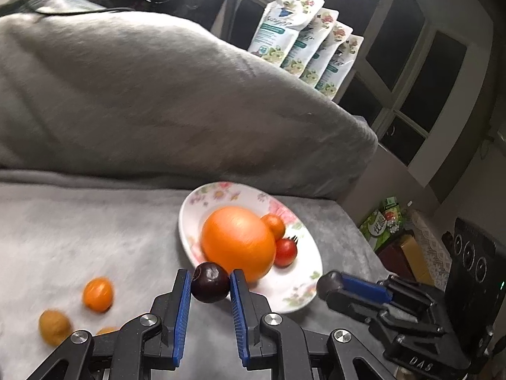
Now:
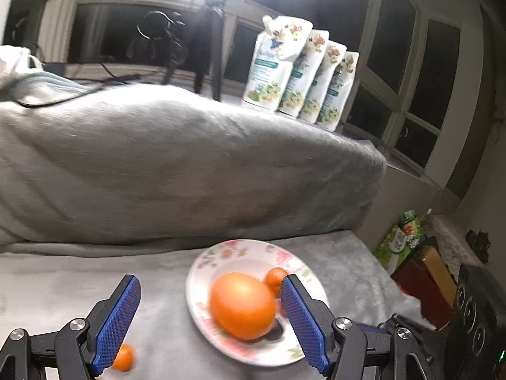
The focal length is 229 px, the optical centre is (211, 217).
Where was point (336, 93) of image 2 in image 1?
[335, 70]
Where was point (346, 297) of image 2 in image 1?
[335, 259]
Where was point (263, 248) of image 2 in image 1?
[255, 195]
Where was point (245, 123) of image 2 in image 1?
[254, 64]
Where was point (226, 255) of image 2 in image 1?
[218, 196]
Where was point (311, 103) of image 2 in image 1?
[310, 74]
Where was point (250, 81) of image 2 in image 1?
[254, 43]
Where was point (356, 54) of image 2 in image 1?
[361, 38]
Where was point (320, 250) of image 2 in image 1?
[308, 211]
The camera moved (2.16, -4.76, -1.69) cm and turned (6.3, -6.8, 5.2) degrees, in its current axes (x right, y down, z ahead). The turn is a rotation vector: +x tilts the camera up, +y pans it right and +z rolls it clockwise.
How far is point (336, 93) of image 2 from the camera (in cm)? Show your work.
Match in image 1: (335, 70)
Lens distortion: too large to triangulate
Depth by eye ≈ 43.8 cm
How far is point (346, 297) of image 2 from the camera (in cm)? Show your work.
Match in image 1: (335, 259)
Lens distortion: too large to triangulate
Depth by eye ≈ 30.4 cm
